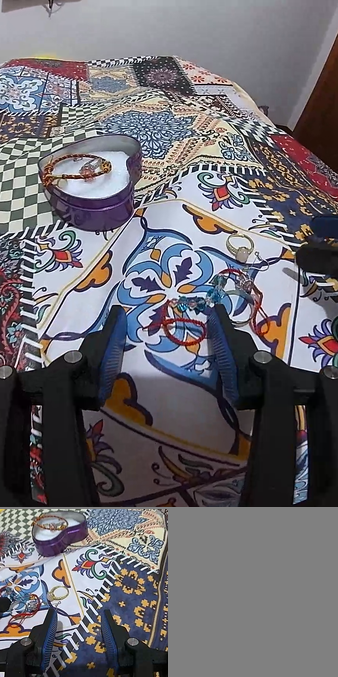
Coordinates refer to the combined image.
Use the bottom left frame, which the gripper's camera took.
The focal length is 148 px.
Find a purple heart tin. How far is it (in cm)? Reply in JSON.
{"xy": [59, 537], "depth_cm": 22.4}
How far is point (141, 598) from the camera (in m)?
0.150
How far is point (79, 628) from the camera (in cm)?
13.4
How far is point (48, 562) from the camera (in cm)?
19.8
